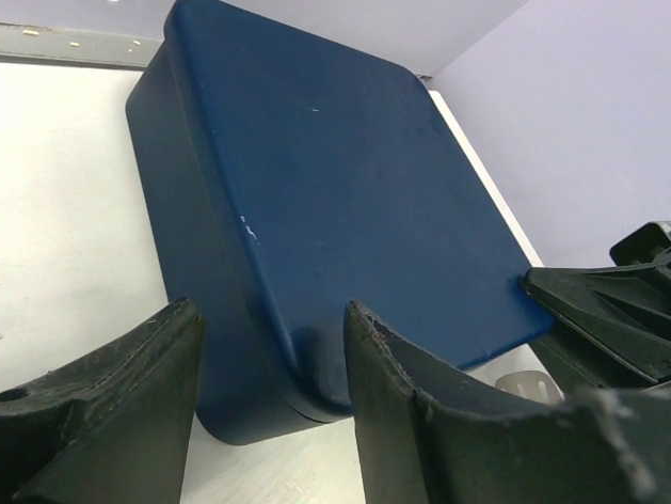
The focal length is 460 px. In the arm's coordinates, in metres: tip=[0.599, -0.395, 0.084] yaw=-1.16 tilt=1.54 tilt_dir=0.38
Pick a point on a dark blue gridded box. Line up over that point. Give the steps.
Dark blue gridded box: at (319, 202)
Spot straight below the gripper: (268, 306)
Offset right in the picture ≈ 0.014 m
Offset up in the picture ≈ 0.045 m
Picture right, in the arm's axes = (cos(yaw), sin(yaw)) = (cos(-1.16), sin(-1.16)) = (0.399, -0.917)
Picture up, in the arm's axes = (-sin(yaw), cos(yaw)) = (0.917, 0.399)
Move = offset right · picture right + offset up · picture up = 0.014 · (0.399, -0.917) + 0.045 · (0.917, 0.399) = (0.047, 0.005) m
Goal = tip + move = (0.599, -0.395) + (0.047, 0.005) = (0.646, -0.390) m
Distance to move = √(0.047² + 0.005²) = 0.047 m
Lined up before the move (within 0.02 m)? 0.047 ≥ 0.02, so no
